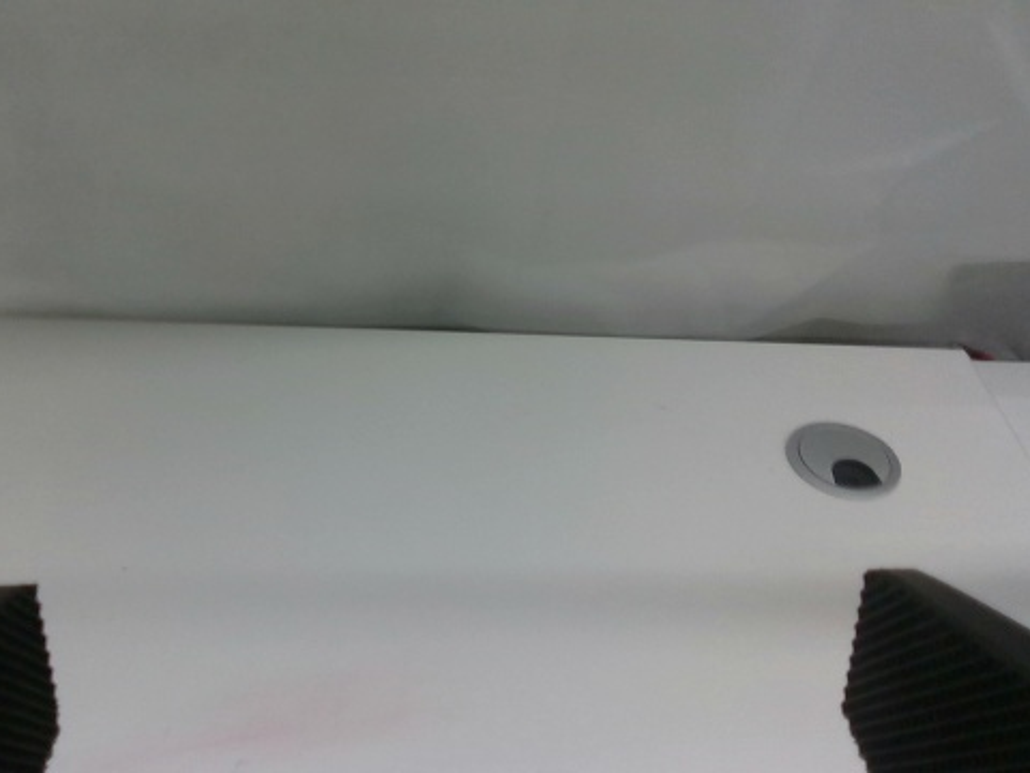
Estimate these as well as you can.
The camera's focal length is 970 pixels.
would the grey round grommet be more than 100 millimeters across
A: No
B: Yes

A

What's the depth to the grey round grommet?
A: 1519 millimeters
B: 508 millimeters
C: 878 millimeters
D: 2628 millimeters

B

